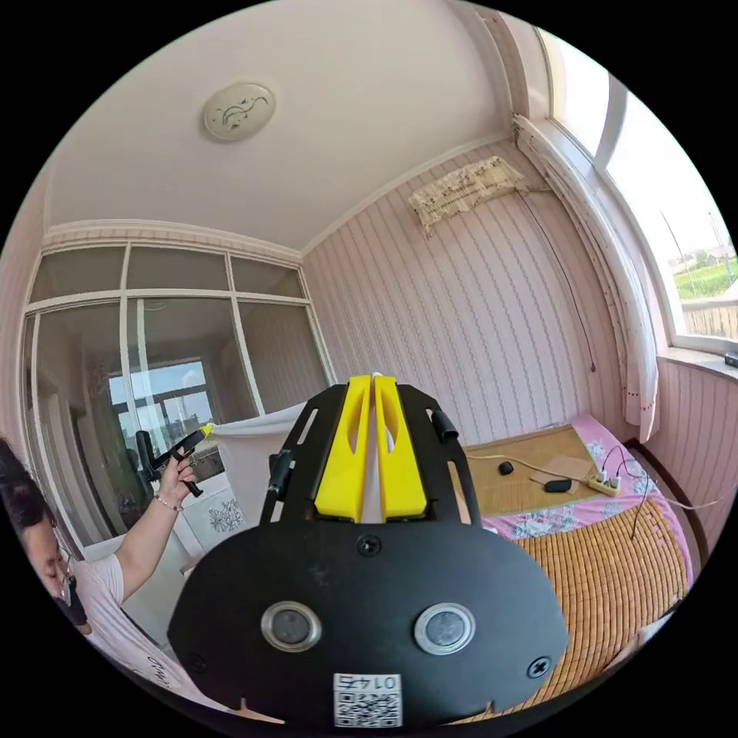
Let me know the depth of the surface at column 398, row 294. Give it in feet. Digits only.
6.3

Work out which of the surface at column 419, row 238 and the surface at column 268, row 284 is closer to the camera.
surface at column 419, row 238

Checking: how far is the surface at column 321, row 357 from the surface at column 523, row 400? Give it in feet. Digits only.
6.6

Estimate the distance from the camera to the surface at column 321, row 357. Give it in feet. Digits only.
7.7

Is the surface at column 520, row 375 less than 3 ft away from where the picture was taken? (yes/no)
No.

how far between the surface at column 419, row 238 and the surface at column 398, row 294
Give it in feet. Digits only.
1.9

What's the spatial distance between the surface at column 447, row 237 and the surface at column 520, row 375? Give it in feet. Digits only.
4.4

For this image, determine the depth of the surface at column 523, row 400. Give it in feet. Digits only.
4.9

